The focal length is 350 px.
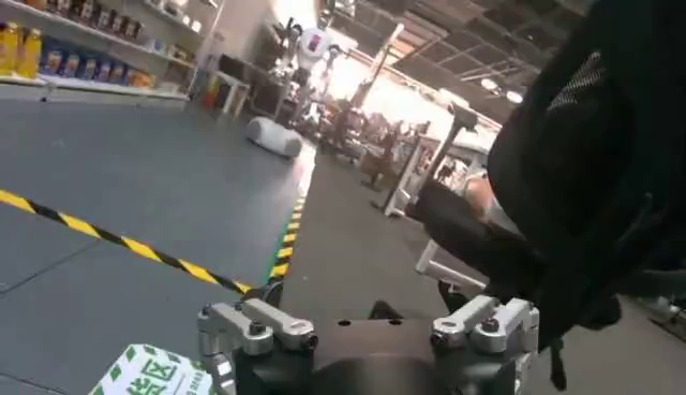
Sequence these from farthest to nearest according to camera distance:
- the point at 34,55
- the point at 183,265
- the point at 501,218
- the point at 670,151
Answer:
the point at 34,55, the point at 183,265, the point at 501,218, the point at 670,151

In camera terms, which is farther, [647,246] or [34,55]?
[34,55]

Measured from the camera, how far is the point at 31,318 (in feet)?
1.989

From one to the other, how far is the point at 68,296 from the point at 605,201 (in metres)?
0.957

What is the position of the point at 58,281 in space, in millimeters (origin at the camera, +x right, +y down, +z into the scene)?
(-589, 162, 707)

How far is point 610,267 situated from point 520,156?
206mm

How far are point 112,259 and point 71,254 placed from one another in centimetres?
8.1

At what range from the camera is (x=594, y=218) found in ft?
1.646

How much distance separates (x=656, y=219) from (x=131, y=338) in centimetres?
88.3

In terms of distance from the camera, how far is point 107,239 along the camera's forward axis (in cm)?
90.9

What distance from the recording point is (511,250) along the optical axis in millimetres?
621

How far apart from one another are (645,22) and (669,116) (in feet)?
0.403

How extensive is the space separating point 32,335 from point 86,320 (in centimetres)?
8.1

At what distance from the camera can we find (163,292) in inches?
32.20

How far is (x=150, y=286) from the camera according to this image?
0.819 m

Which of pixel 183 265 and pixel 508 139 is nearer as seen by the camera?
pixel 508 139

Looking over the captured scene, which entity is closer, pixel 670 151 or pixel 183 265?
pixel 670 151

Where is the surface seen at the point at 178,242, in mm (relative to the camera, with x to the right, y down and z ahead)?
(-514, 121, 1070)

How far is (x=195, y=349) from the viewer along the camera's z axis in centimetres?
70.1

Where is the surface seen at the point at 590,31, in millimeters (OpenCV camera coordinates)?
(348, -243, 492)

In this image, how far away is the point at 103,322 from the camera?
0.662m

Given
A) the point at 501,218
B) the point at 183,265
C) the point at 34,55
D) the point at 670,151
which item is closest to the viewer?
the point at 670,151

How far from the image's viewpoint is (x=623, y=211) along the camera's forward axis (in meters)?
0.481
